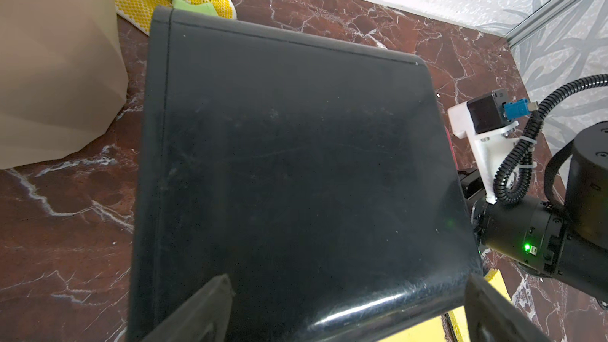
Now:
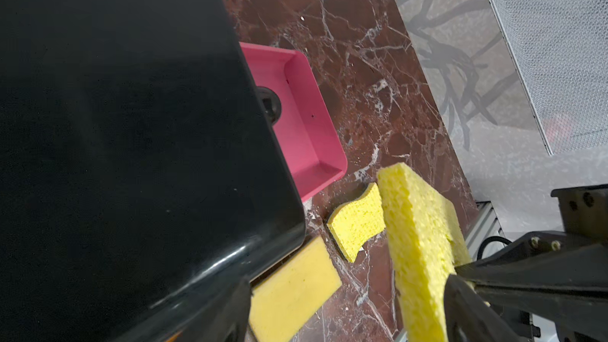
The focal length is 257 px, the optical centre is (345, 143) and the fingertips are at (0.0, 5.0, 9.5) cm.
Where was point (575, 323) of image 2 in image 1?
out of view
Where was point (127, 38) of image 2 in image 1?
[384, 103]
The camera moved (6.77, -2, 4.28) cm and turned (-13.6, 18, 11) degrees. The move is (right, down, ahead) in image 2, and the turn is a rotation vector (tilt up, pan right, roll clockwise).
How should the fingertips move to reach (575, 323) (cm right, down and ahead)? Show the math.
Match in image 1: out of view, so can't triangulate
Estimated depth ≈ 13.0 cm
Right of the camera ≈ 11.7 cm
Down from the camera ≈ 8.5 cm
Offset = (right, down, depth) - fingertips = (11.7, 8.5, 13.0) - (0.0, 5.0, 9.5) = (11.7, 3.5, 3.5) cm
Between the fingers? no
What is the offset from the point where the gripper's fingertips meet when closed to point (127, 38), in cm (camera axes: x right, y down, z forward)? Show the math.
Match in image 1: (384, 103)
Lens distortion: small
Without the rotation = (384, 103) rotated by (13.6, -18, -11) degrees = (287, 37)
Shift in x = 287 - 127 = 160 px
Pixels from centre = 287 - 345 = -58 px
Depth = (focal length * move right - pixels from centre * move ahead) / shift = (257 * 6.77 - (-58) * 4.28) / 160 = (1739.89 - (-248.24)) / 160 = 1988.13 / 160 = 12.4 cm
Right of the camera ≈ -10.6 cm
Down from the camera ≈ -4.8 cm
Offset = (right, down, depth) - fingertips = (-10.6, -4.8, 12.4) - (0.0, 5.0, 9.5) = (-10.6, -9.8, 2.9) cm
Between the fingers? no
